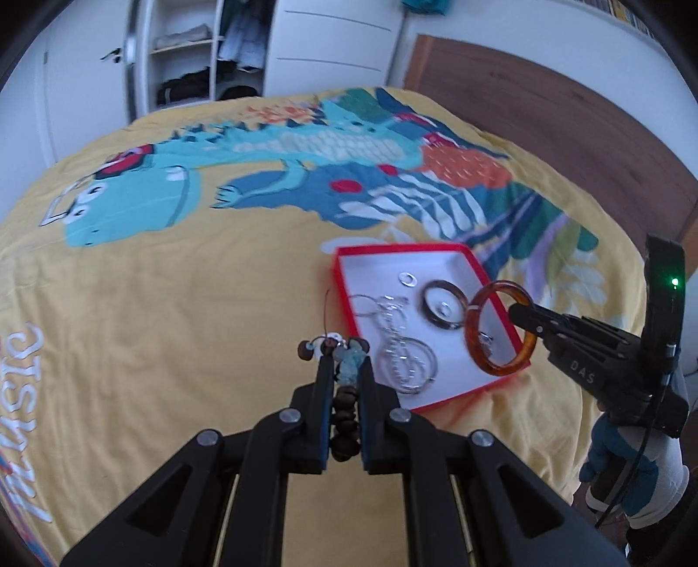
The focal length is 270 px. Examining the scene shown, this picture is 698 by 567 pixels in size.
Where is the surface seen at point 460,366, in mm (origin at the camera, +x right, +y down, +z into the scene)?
(137, 86, 290)

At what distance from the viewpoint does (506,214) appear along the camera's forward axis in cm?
48.3

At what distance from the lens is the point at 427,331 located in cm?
31.2

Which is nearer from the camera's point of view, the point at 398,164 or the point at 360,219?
the point at 360,219

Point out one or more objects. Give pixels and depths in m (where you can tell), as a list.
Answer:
- small silver ring [408,279]
- yellow bedspread [175,305]: 0.269 m
- dark ring [443,303]

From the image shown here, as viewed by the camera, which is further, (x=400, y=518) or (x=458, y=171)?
(x=458, y=171)

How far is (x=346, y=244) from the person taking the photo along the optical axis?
0.372 meters

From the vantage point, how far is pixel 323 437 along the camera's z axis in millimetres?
70

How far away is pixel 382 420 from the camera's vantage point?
0.076 m

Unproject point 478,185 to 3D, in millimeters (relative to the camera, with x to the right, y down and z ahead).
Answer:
(308, -251, 528)

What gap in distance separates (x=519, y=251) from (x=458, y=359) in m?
0.301

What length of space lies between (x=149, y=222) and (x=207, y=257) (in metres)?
0.156

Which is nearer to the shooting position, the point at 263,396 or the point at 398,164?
the point at 263,396

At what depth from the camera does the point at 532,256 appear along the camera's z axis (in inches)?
16.65

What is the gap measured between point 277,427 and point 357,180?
0.510 m

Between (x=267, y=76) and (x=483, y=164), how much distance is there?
47.24 inches

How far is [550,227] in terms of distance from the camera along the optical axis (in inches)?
16.31

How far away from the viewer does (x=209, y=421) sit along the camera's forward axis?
8.08 inches
